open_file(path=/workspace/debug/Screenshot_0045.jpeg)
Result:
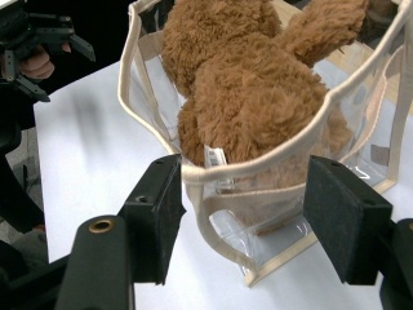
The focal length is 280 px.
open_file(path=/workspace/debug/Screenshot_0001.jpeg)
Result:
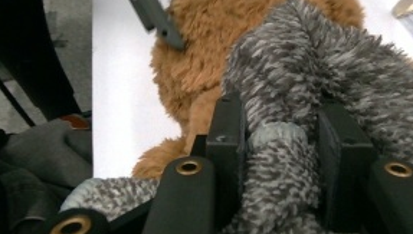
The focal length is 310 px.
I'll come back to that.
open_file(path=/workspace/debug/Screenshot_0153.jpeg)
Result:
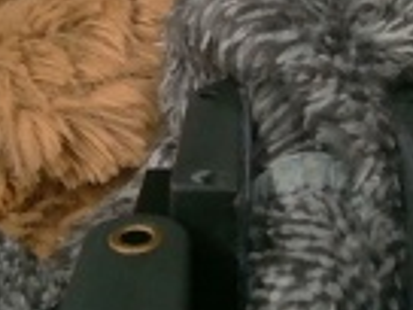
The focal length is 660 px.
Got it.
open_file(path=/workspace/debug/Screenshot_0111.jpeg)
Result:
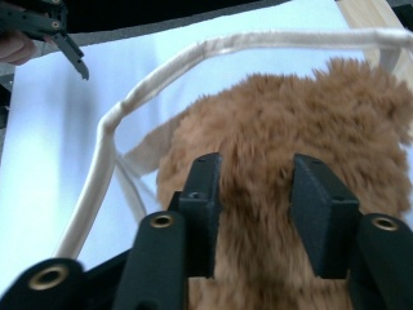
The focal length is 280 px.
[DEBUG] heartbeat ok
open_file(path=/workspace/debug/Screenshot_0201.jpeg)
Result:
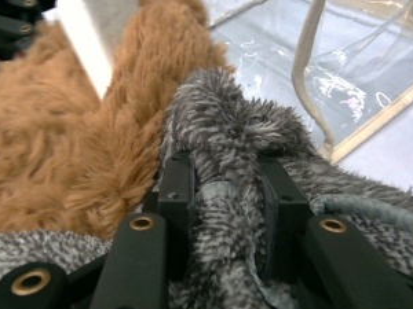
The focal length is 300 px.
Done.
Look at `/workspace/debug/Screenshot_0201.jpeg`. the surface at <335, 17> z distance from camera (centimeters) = 36.6
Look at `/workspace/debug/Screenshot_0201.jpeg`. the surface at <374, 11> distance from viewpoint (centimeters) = 36.0
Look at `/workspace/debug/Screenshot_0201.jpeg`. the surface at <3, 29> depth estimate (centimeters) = 17.7
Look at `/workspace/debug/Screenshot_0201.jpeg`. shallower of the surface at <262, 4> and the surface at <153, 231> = surface at <153, 231>
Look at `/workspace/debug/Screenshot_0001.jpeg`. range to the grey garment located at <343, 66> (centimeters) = 10.2
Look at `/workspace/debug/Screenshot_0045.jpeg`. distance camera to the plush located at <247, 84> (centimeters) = 21.4
